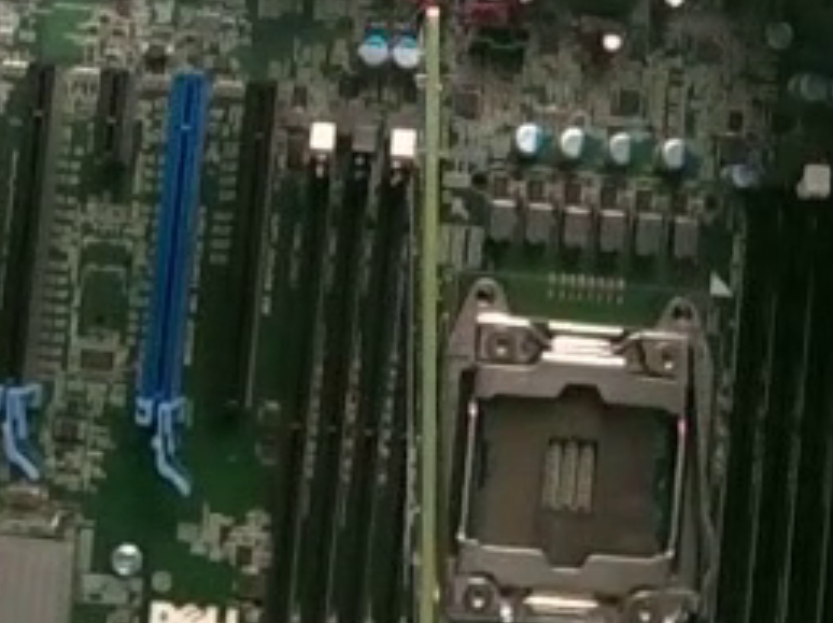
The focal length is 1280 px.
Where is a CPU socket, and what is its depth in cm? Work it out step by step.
Location: (576, 418)
Endpoints: (456, 467), (701, 479)
Apparent size = √((701 - 456)² + (479 - 467)²) = 245 px
Real size ≈ 6.9 cm
Depth = focal length × real size / apparent size = 1280 × 6.9 / 245 = 36.0 cm
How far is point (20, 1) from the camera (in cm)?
36.4
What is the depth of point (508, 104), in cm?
36.4
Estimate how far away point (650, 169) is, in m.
0.36
